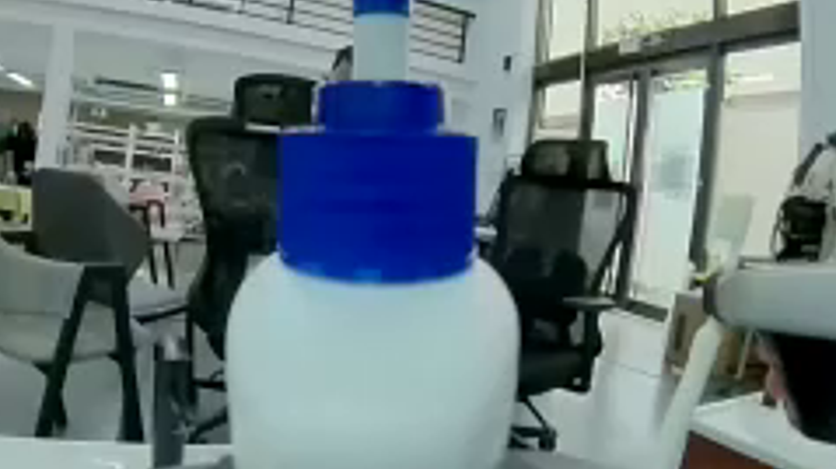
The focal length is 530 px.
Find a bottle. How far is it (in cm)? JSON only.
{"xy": [372, 337], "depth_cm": 6.3}
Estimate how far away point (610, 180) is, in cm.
167.2
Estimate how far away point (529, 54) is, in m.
6.179
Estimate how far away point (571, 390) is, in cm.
141.4
